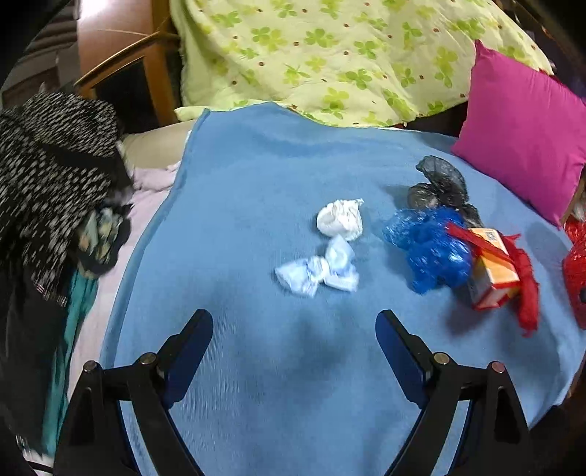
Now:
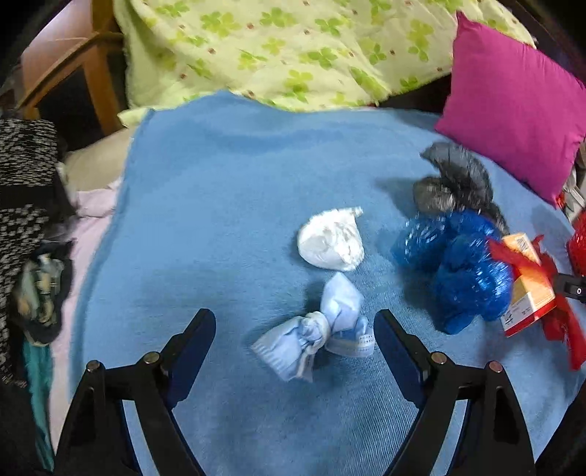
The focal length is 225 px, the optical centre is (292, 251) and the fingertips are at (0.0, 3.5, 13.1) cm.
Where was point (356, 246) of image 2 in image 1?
[354, 220]
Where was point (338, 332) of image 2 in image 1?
[334, 271]
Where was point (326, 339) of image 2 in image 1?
[325, 274]
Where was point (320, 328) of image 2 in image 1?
[322, 267]
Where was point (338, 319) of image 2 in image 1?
[335, 262]
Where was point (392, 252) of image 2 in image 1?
[383, 233]
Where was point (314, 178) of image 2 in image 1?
[336, 179]
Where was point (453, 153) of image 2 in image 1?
[438, 164]
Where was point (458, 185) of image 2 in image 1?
[441, 189]
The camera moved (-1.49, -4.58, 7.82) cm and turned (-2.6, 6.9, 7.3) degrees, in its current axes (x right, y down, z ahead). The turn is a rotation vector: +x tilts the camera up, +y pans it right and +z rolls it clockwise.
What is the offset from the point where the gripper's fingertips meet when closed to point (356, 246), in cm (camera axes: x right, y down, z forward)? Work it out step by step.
Same point in image 1: (354, 220)
Lens distortion: small
Without the rotation = (354, 220) rotated by (2.6, -6.9, -7.3) degrees = (321, 205)
Disparity in y = 205 − 246 = -41 px
Pixels from centre = 205 − 251 = -46 px
Depth = (focal length × move down − pixels from centre × move ahead) ÷ disparity = (225 × (-4.58) − (-46) × 7.82) ÷ (-41) = (-1030.5 − (-359.72)) ÷ (-41) = -670.78 ÷ (-41) = 16.4 cm
Right of the camera ≈ 4.8 cm
Down from the camera ≈ -0.4 cm
From the fingertips = (right, down, depth) − fingertips = (4.8, -0.4, 16.4) − (0.0, 3.5, 13.1) = (4.8, -3.9, 3.3) cm
Between the fingers? no
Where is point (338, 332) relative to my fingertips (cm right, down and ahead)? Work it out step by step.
Same point in image 1: (334, 271)
Lens distortion: small
Without the rotation = (334, 271) rotated by (2.6, -6.9, -7.3) degrees = (308, 257)
Disparity in y = 257 − 332 = -75 px
Pixels from centre = 257 − 251 = 6 px
Depth = (focal length × move down − pixels from centre × move ahead) ÷ disparity = (225 × (-4.58) − 6 × 7.82) ÷ (-75) = (-1030.5 − 46.92) ÷ (-75) = -1077.42 ÷ (-75) = 14.4 cm
Right of the camera ≈ 3.1 cm
Down from the camera ≈ 5.6 cm
From the fingertips = (right, down, depth) − fingertips = (3.1, 5.6, 14.4) − (0.0, 3.5, 13.1) = (3.1, 2.1, 1.3) cm
Between the fingers? no
